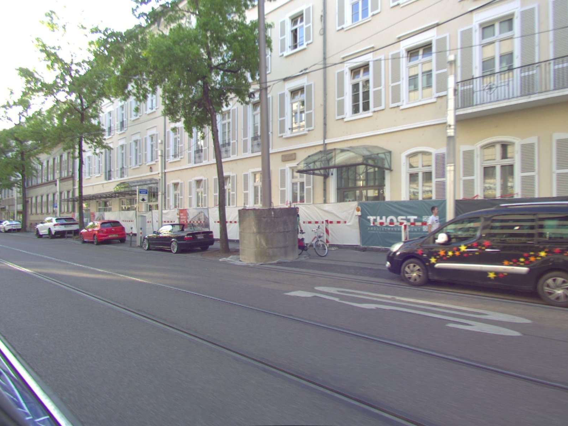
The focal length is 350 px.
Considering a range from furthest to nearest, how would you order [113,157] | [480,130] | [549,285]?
[113,157] → [480,130] → [549,285]

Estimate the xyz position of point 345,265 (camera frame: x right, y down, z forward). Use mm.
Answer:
(1985, 1645, 11343)

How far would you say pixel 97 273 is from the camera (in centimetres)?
981

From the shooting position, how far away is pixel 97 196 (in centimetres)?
3312

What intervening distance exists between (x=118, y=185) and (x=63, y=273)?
81.4 ft

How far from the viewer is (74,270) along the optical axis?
34.4 feet

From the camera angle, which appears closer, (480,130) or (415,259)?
(415,259)

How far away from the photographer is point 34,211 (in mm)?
53093

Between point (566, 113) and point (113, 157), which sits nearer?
point (566, 113)

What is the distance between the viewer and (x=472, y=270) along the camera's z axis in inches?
274

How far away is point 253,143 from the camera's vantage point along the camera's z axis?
2025 cm

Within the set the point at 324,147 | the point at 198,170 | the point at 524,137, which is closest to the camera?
the point at 524,137

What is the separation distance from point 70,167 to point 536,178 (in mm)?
45163

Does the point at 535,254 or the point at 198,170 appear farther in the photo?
the point at 198,170

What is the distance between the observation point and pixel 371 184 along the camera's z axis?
15131 mm

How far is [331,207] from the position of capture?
15312 mm

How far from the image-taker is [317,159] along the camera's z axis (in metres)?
15.0

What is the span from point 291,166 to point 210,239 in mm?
5425

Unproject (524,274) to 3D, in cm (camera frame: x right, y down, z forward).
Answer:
(445, 110, 642)

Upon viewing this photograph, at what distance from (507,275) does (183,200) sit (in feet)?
71.3

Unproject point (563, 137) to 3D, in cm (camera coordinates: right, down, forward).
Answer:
(836, -220, 1037)

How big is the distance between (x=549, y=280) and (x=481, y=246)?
4.00ft

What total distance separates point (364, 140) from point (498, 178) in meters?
5.38
